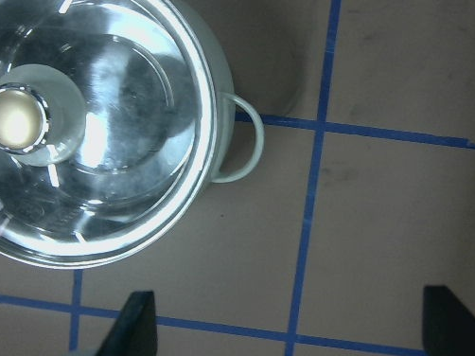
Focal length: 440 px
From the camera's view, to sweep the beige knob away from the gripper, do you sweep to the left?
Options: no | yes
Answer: yes
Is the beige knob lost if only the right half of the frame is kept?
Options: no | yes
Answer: yes
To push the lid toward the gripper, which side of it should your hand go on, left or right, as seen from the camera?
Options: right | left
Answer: left
